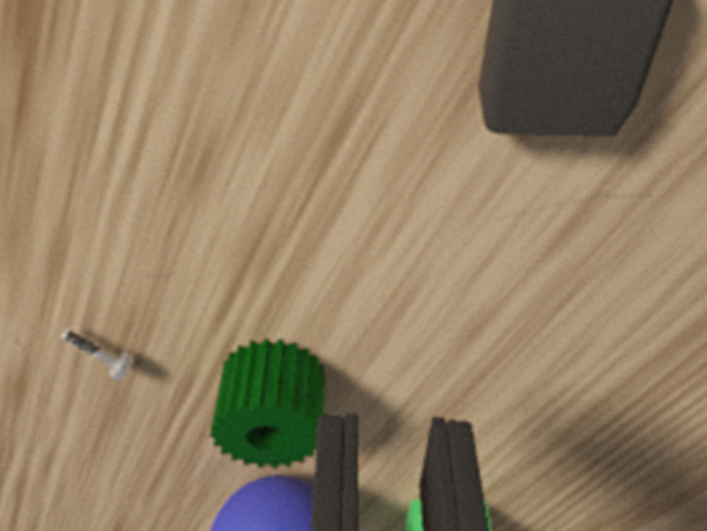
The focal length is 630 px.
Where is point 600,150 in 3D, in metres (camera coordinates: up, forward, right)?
(0.022, 0.121, 0.048)

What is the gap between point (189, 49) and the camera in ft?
0.349

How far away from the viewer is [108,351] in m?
0.155

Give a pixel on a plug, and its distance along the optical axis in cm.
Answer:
[582,1], 9.3 cm

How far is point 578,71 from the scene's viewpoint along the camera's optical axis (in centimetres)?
10.0

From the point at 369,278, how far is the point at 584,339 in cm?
5.7

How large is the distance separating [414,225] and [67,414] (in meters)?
0.114

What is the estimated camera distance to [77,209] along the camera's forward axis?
0.424 feet

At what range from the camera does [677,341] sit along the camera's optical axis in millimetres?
158

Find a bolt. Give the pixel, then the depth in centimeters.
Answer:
(102,353), 15.3 centimeters

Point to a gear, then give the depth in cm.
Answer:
[268, 398], 14.5 cm

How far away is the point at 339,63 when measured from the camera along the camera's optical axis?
109mm

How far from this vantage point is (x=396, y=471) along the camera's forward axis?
0.198 m

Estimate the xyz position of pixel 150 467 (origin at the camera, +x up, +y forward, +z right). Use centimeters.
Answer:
(-6.1, 19.5, -6.2)

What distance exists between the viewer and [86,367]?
0.163m
